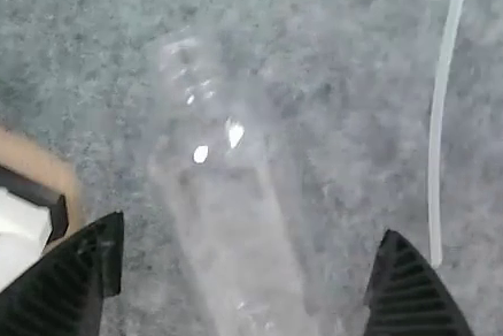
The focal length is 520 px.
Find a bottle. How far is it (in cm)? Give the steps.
Pixel: (208, 166)
Edges: (175, 225), (277, 197)
Size in pixels = sqrt((277 - 175)^2 + (225 - 197)^2) = 106 px
True size ≈ 3.8 cm
Distance from the camera = focal length * true size / size in pixels = 520 * 3.8 / 106 = 18.6 cm
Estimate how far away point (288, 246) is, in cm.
19.2
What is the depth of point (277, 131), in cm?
17.0
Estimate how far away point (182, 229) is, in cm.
18.9
